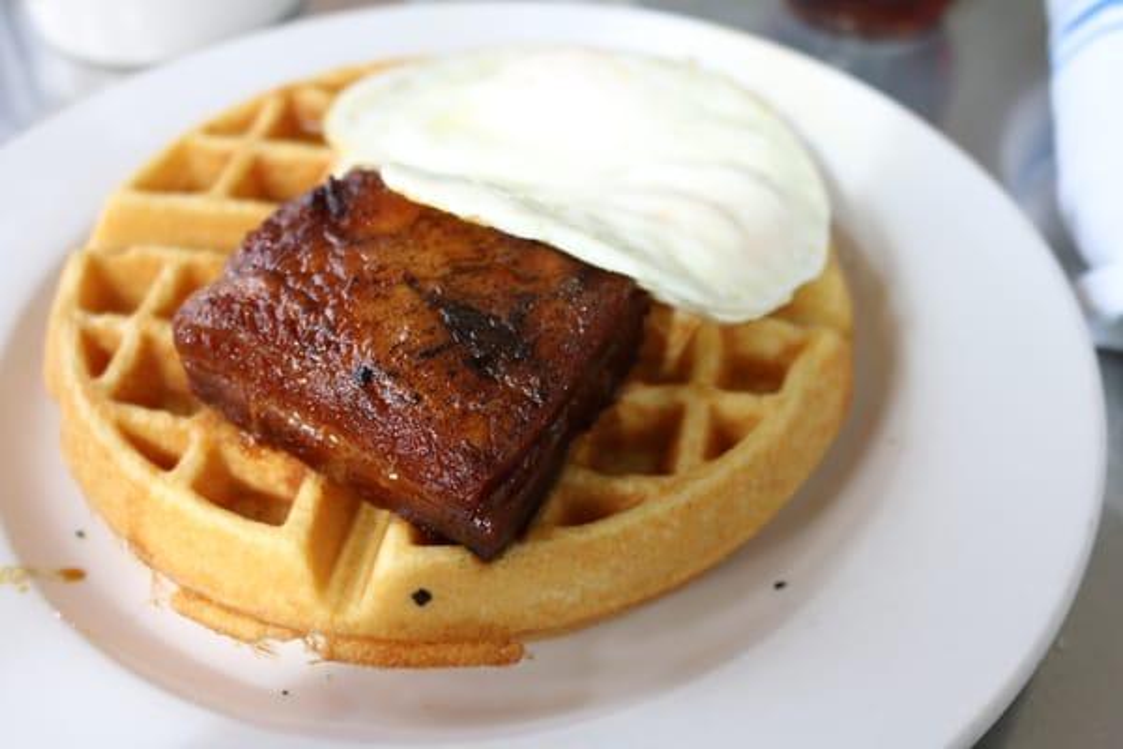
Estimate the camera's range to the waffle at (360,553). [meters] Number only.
0.372
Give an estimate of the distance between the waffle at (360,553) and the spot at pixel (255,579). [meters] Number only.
0.024
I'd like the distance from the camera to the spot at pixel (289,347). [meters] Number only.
0.361
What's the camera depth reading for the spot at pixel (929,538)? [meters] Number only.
0.359
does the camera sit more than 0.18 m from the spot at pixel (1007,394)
yes
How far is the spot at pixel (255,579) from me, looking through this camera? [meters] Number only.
0.360
